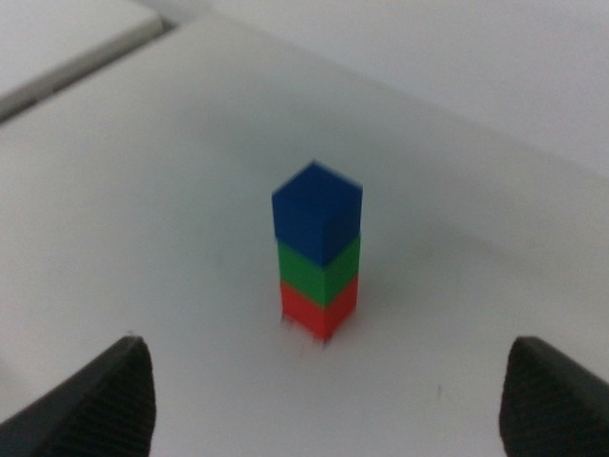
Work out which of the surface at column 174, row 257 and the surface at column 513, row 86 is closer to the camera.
The surface at column 174, row 257.

